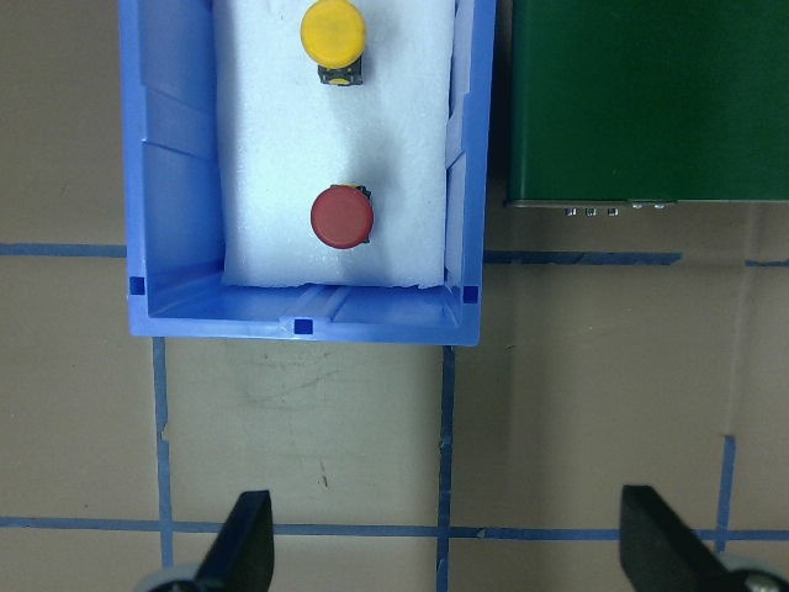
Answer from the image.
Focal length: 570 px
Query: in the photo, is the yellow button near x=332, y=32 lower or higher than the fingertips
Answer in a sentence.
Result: In the photo, the yellow button near x=332, y=32 appears higher than the fingertips.
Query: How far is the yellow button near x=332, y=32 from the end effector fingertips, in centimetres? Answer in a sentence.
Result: It's 27.7 cm.
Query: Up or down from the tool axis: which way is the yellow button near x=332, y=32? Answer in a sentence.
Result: Move the gripper up.
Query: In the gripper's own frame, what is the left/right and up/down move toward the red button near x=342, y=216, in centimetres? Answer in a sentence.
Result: Go 4.7 cm left and 8.5 cm up.
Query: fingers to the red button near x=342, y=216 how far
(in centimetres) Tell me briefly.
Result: My estimate: 21.7 cm.
